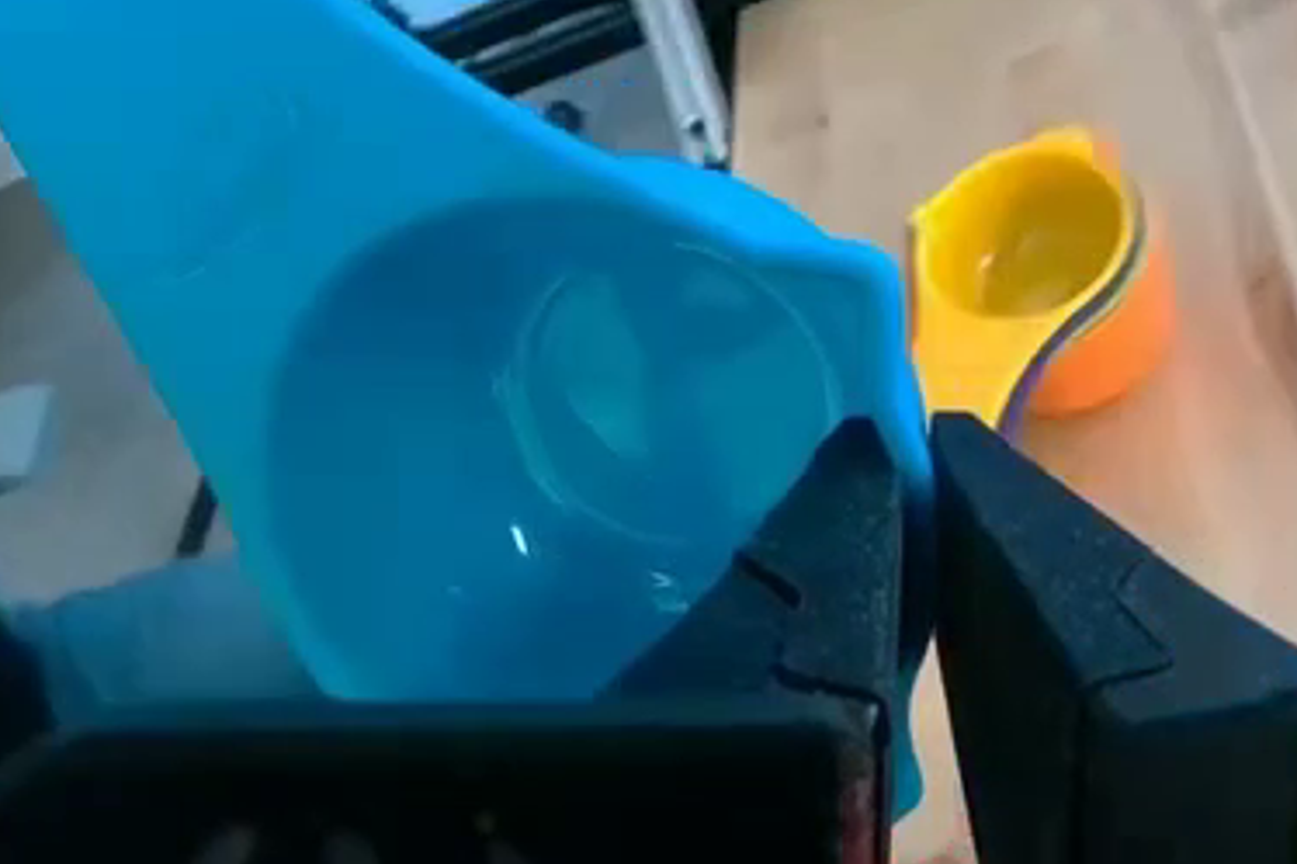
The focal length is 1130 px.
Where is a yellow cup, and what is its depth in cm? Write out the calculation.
Pixel: (1038, 272)
Opposite edges: (995, 153), (1068, 410)
Size in the image = sqrt((1068 - 995)^2 + (410 - 153)^2) = 267 px
Physical size ≈ 9.1 cm
Depth = focal length * physical size / size in the image = 1130 * 9.1 / 267 = 38.5 cm
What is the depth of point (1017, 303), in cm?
39.0
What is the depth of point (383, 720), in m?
0.04
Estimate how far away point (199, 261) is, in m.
0.10
